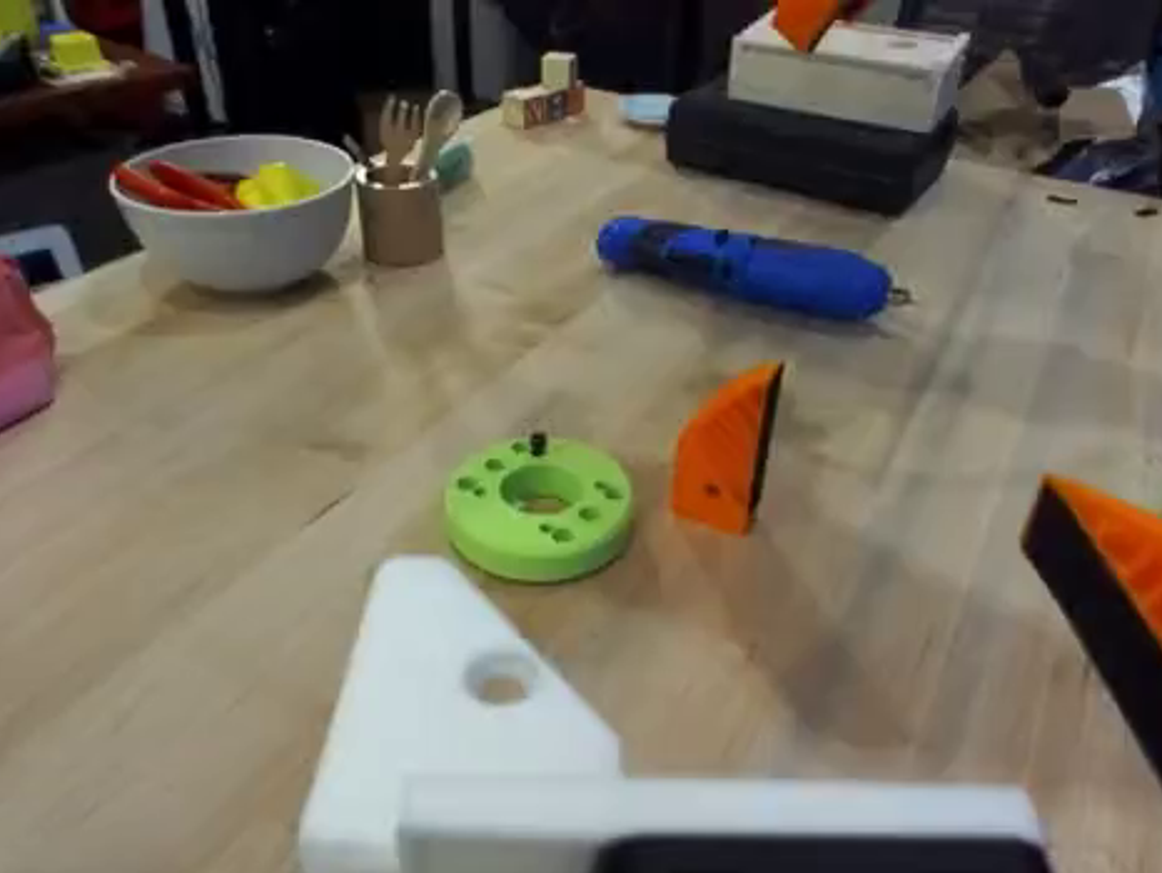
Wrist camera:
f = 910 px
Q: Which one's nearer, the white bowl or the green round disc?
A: green round disc
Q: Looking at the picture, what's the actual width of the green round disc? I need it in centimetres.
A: 8.5
